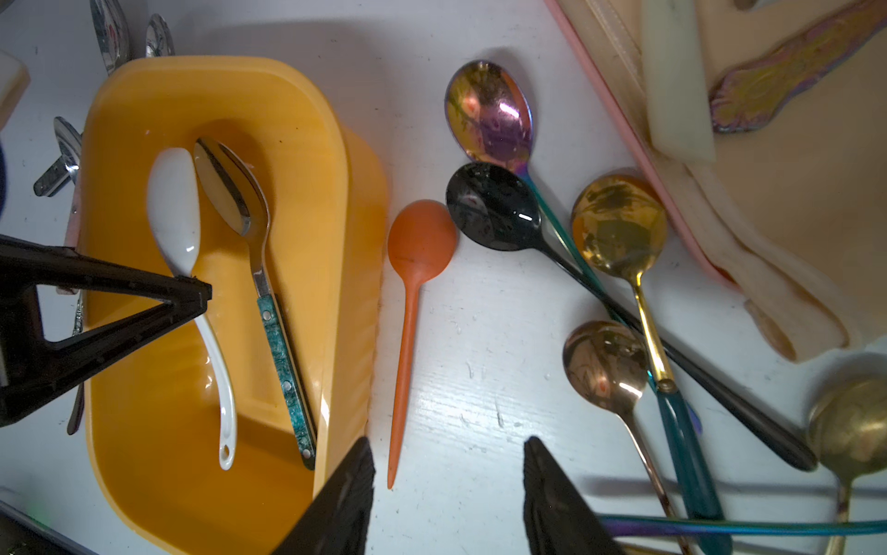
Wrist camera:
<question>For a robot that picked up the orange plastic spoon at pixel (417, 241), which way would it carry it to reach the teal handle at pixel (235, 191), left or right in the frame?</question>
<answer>left</answer>
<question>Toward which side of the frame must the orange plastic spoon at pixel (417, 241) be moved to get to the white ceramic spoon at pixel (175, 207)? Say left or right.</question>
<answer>left</answer>
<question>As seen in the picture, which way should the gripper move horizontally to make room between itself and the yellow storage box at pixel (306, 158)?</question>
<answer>right</answer>
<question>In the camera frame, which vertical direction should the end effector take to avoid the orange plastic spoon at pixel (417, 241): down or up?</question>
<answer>down</answer>
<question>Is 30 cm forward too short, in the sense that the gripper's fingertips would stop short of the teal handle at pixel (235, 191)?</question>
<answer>no</answer>
